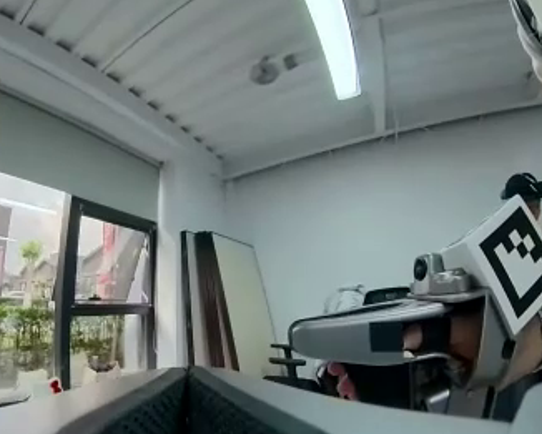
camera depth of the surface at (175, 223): 2.66m
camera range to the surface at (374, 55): 2.41m
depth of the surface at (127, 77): 2.11m
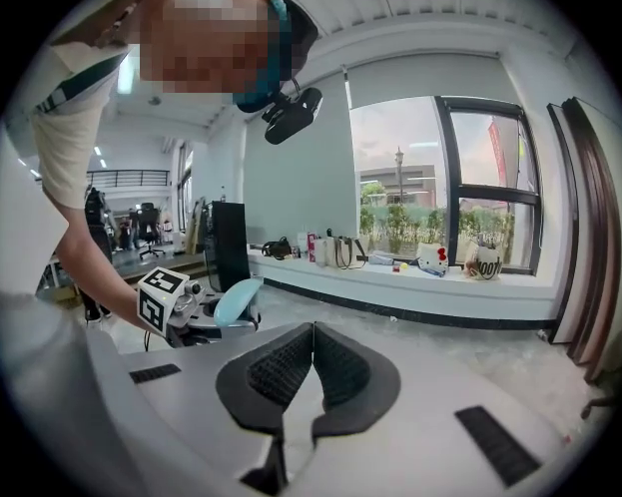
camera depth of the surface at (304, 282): 1.64m
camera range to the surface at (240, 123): 2.25m
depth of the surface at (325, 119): 1.52m
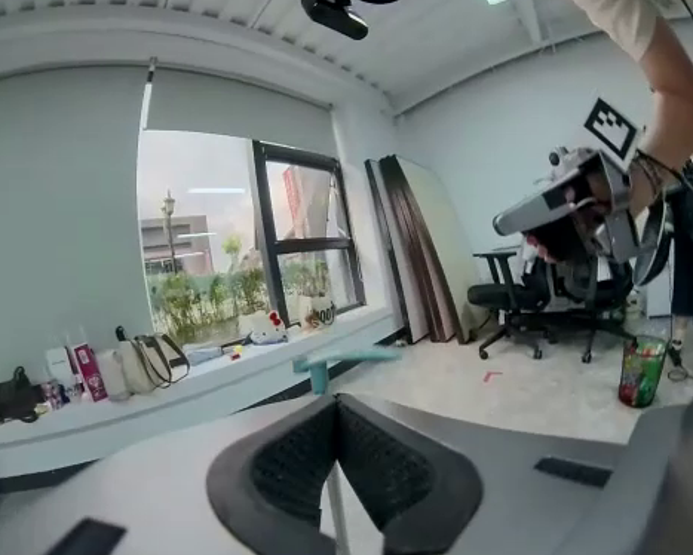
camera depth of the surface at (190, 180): 1.50m
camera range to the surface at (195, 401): 1.01m
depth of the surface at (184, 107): 1.42m
